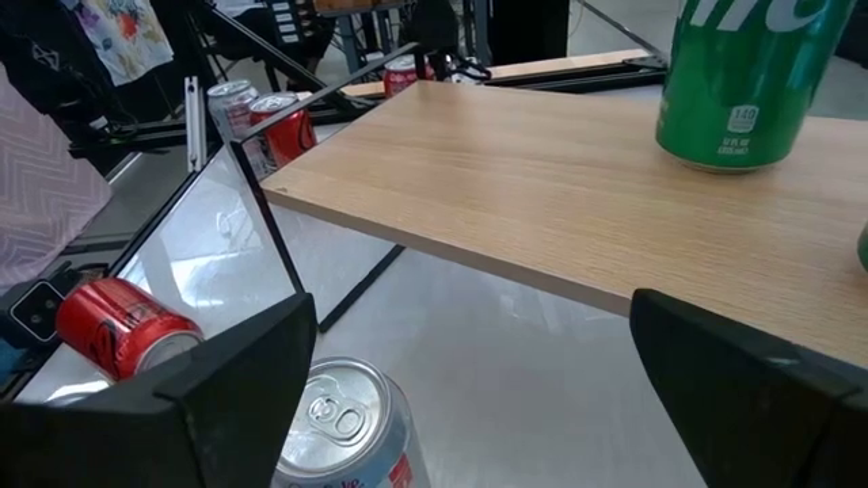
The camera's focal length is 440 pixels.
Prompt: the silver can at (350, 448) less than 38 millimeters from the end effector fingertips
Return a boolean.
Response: False

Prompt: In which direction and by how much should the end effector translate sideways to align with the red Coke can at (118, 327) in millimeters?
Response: left by 240

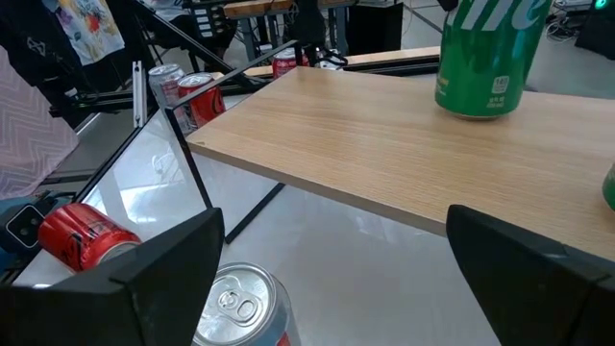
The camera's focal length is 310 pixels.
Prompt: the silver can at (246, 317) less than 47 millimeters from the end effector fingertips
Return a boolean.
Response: False

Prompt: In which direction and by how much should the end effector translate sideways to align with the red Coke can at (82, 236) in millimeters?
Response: left by 243

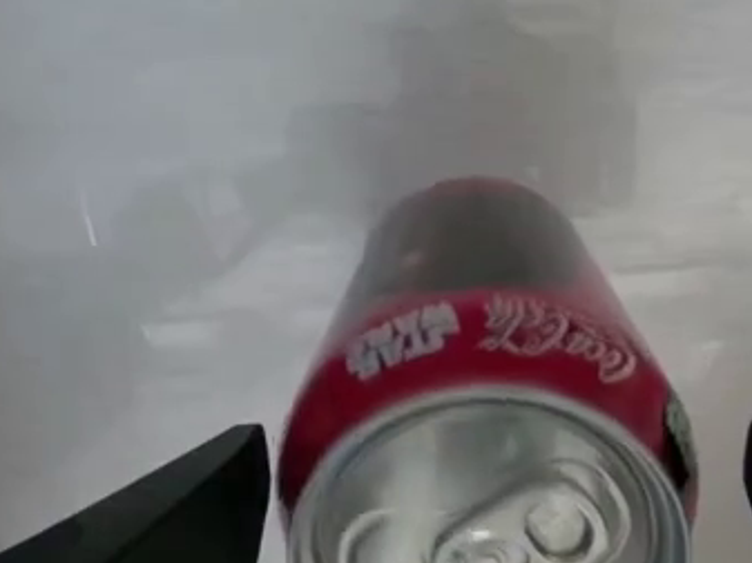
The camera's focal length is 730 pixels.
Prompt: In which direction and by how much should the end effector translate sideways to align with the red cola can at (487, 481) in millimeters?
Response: left by 4

